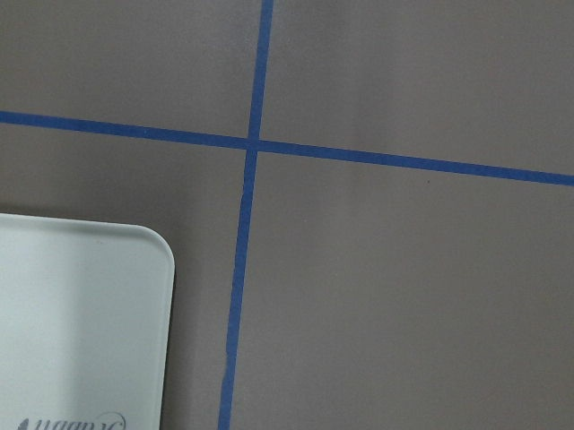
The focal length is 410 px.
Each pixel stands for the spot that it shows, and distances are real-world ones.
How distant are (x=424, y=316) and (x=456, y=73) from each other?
9.03 inches

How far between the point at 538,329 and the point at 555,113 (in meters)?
0.208

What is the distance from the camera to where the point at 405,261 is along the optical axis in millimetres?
380

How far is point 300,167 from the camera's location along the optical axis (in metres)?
0.372

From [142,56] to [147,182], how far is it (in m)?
0.110

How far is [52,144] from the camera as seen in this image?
35.2 centimetres

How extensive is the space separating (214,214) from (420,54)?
24.0cm

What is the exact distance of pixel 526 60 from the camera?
39.4 centimetres

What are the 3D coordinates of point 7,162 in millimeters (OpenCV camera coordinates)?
(-236, -43, 349)

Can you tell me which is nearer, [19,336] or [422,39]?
[19,336]

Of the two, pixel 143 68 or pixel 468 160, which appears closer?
pixel 143 68

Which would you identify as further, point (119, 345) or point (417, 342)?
point (417, 342)

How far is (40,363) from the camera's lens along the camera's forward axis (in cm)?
34.7

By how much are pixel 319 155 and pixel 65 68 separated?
0.232 m

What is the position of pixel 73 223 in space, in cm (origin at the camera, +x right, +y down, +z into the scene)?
(-17.9, 0.8, 34.8)

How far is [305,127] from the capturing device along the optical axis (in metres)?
0.373

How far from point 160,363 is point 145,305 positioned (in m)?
0.051

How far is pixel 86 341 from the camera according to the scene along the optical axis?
0.351 meters

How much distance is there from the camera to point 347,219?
1.232 feet

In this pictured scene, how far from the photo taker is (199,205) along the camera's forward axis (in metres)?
0.363

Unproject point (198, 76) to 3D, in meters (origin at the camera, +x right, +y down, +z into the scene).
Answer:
(-0.078, -0.121, 0.365)
